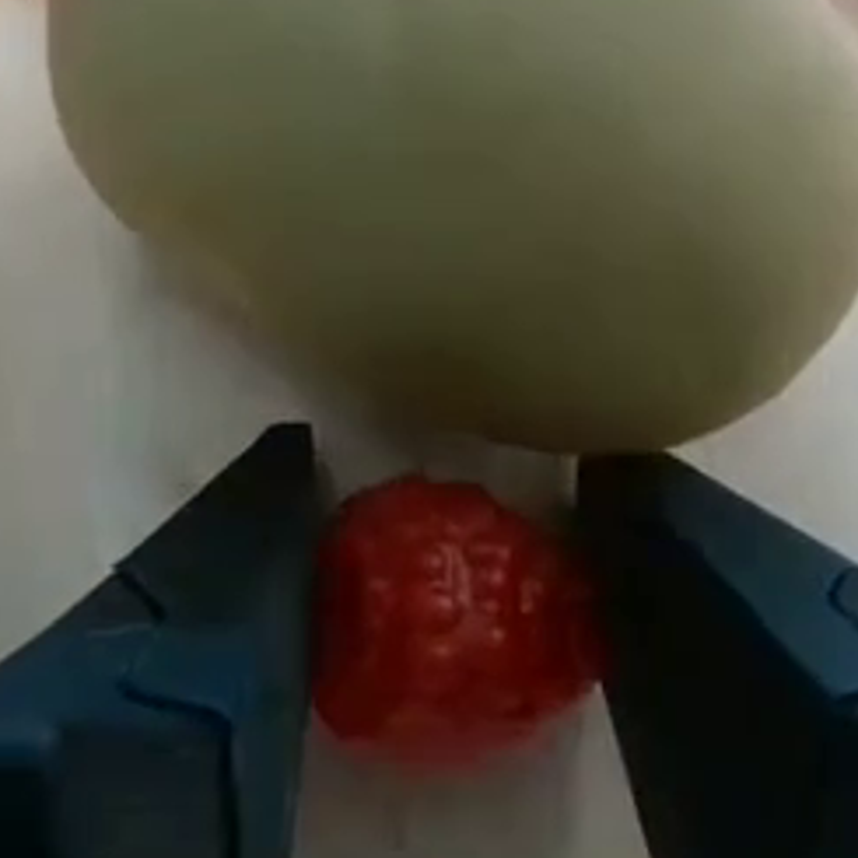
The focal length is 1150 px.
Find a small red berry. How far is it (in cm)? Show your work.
Location: (450, 611)
Opposite edges: (457, 485), (457, 768)
Span in the image = 768 − 485 = 283 px
True span ≈ 2.2 cm
Depth = focal length × true span / span in the image = 1150 × 2.2 / 283 = 8.9 cm
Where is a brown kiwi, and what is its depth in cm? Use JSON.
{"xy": [467, 85], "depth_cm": 7.3}
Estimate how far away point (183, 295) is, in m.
0.11
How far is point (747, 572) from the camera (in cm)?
7.3
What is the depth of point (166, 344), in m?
0.11
